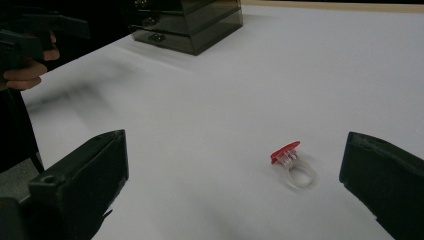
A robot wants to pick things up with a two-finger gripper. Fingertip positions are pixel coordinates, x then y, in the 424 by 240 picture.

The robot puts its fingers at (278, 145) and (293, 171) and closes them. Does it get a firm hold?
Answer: Yes

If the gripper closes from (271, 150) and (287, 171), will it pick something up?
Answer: Yes

